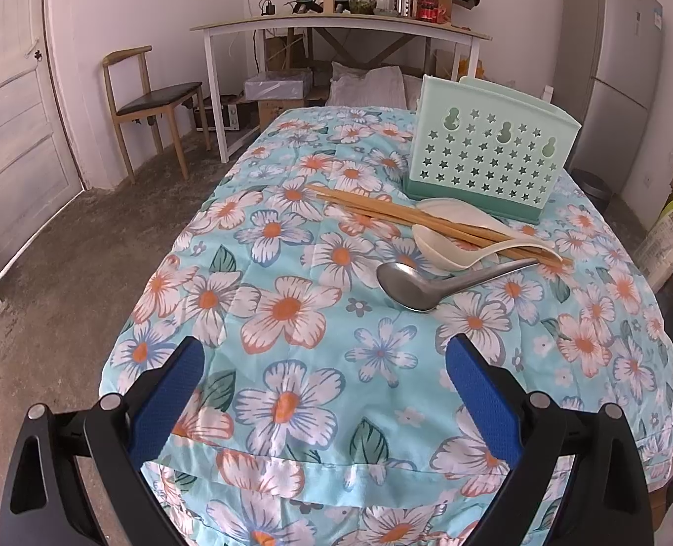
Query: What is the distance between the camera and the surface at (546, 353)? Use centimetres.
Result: The camera is 19.0 centimetres from the surface at (546, 353).
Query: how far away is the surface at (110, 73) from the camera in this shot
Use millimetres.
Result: That's 947 millimetres.
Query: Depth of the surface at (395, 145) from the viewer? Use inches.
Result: 15.6 inches, roughly.
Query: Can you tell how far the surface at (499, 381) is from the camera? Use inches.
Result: That's 3.1 inches.
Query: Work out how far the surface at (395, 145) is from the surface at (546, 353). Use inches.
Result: roughly 13.0 inches
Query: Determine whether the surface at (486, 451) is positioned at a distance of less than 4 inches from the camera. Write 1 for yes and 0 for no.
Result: 0
